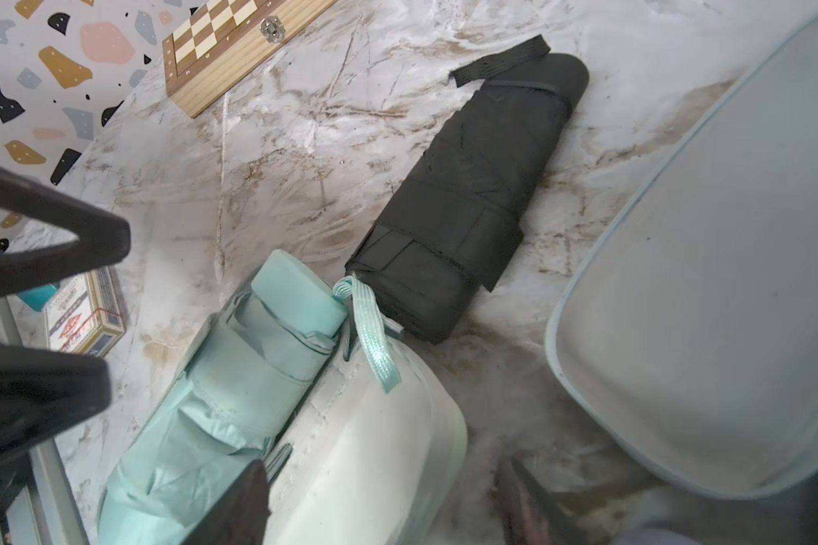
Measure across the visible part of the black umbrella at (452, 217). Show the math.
Physical size ~ 15.8 cm
Opposite edges: (394, 323), (547, 44)
Size in the image = sqrt((547 - 394)**2 + (323 - 44)**2) = 318 px
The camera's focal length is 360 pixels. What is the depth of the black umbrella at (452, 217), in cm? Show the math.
Distance = focal length * physical size / size in the image = 360 * 15.8 / 318 = 17.9 cm
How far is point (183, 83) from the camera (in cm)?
35.7
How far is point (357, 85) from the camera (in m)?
0.29
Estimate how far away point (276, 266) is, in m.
0.18
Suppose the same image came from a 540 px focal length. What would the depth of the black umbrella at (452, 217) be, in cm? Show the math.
Distance = focal length * physical size / size in the image = 540 * 15.8 / 318 = 26.8 cm
